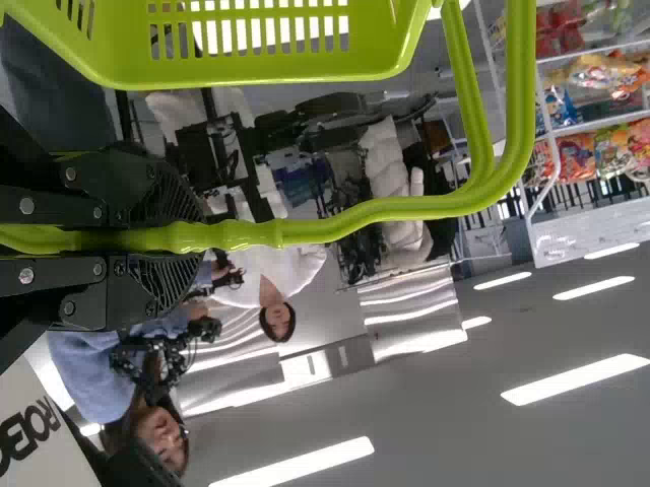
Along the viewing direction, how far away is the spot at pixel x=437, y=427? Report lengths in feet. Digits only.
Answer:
10.1
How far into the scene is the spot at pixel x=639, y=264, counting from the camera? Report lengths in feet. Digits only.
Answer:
21.6
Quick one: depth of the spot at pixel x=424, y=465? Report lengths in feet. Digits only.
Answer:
8.6
